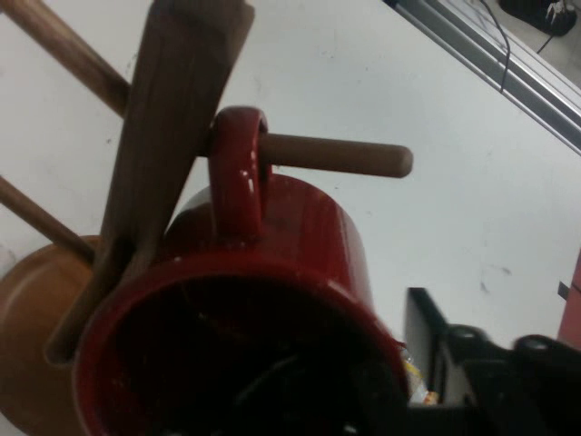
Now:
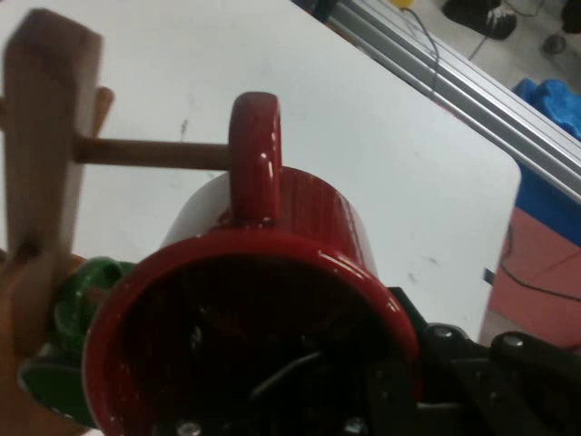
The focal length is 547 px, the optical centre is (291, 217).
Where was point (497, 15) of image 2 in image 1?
[556, 10]
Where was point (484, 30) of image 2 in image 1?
[541, 25]
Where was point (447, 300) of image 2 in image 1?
[518, 314]
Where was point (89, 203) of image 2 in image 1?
hidden
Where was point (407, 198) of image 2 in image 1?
[477, 201]
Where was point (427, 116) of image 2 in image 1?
[499, 114]
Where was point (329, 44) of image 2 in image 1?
[398, 34]
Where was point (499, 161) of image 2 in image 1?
[575, 165]
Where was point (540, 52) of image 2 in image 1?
out of view
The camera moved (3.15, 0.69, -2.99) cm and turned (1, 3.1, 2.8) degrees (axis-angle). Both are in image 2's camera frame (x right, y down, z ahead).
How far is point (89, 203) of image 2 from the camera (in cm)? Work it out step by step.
In image 1: hidden, so can't triangulate
Estimated depth ≈ 46.7 cm
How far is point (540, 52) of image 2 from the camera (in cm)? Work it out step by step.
In image 1: out of view, so can't triangulate
Estimated depth ≈ 241.3 cm
